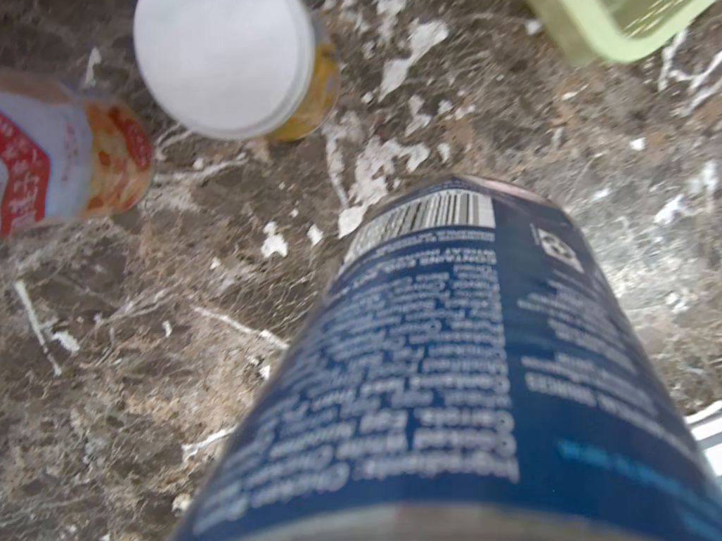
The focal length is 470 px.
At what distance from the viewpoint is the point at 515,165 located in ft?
0.84

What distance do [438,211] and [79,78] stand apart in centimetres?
25.5

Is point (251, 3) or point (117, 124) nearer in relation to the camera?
point (251, 3)

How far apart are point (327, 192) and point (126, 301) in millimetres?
132

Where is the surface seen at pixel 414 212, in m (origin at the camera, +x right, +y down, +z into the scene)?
(0.013, -0.012, 0.108)

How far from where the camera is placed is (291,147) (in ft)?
0.90

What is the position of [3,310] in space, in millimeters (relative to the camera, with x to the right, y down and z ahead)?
(-199, 21, 321)

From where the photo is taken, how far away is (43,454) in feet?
1.12

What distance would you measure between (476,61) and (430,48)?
0.03 metres

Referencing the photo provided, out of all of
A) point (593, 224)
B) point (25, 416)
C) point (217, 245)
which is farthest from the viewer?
point (25, 416)

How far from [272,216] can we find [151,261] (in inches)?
2.91

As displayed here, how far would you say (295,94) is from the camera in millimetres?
196

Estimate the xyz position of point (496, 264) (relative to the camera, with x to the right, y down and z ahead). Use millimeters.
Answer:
(24, -1, 80)

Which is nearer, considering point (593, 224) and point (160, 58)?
point (160, 58)

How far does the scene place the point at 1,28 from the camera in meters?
0.28

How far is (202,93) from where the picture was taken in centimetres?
20.0

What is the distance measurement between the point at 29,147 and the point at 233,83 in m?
0.08

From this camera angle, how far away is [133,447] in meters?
0.33

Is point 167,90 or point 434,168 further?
point 434,168

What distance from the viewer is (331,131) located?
0.27 m

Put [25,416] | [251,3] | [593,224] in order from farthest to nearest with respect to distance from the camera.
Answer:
1. [25,416]
2. [593,224]
3. [251,3]

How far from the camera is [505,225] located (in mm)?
96

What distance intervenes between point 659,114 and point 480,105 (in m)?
0.10
